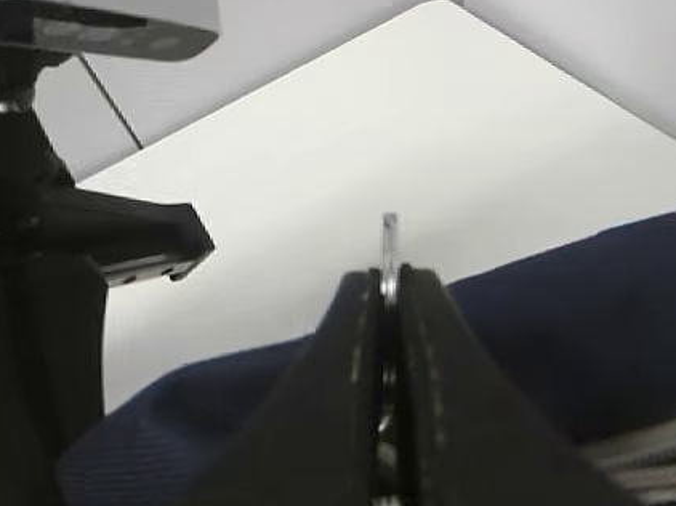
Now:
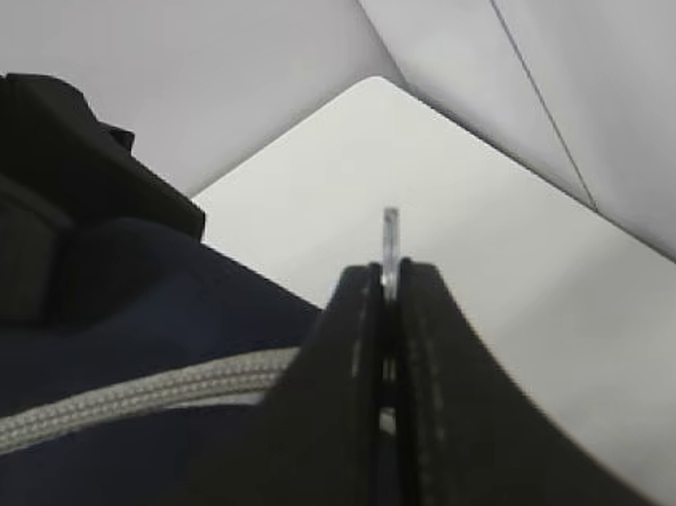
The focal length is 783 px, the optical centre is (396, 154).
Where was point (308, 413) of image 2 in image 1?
on the gripper
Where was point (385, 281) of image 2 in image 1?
on the gripper
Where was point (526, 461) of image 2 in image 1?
on the gripper
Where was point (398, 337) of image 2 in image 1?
on the gripper
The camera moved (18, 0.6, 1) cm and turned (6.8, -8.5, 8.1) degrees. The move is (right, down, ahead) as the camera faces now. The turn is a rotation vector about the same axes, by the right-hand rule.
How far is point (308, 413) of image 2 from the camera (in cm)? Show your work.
Match in image 1: it moves with the camera, so can't triangulate
Depth by eye: about 7.9 cm
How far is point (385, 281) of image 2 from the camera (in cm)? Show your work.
Match in image 1: it moves with the camera, so can't triangulate
Depth by eye: about 11.0 cm
